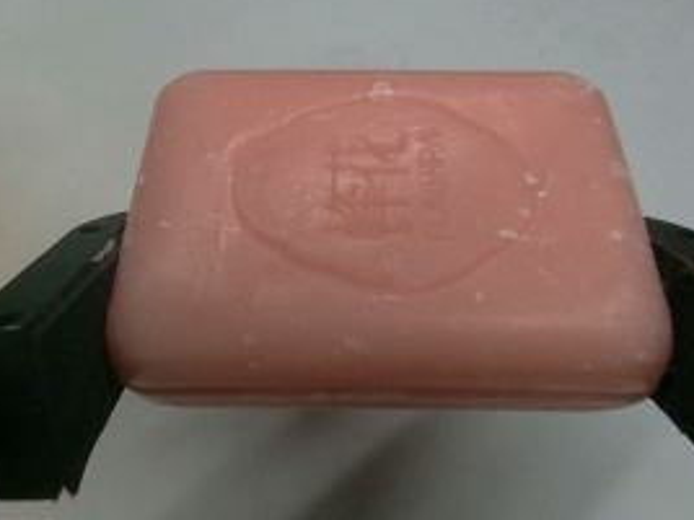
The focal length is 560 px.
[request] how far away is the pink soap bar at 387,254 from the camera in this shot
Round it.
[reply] 7 cm
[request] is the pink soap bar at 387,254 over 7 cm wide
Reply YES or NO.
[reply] NO
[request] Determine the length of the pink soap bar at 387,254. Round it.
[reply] 7 cm
